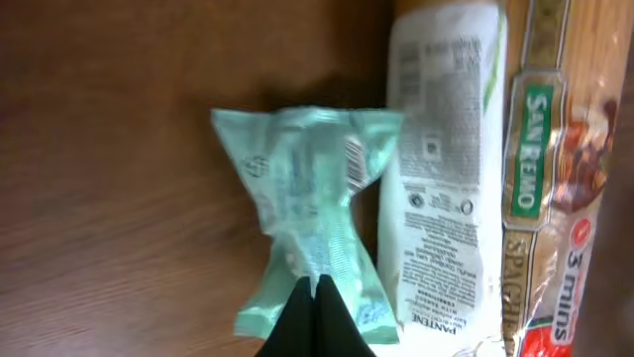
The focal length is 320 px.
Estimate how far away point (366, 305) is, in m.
0.150
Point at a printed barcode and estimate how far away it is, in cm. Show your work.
Pixel: (355, 153)
Edge pixels: (354, 137), (357, 190)
Apparent span = sqrt((357 - 354)^2 + (190 - 137)^2) = 53 px
Actual span ≈ 2.3 cm
Depth = focal length * actual span / apparent span = 320 * 2.3 / 53 = 13.9 cm
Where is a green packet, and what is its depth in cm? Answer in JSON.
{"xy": [309, 153], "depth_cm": 13.4}
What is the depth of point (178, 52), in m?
0.161
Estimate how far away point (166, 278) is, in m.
0.175
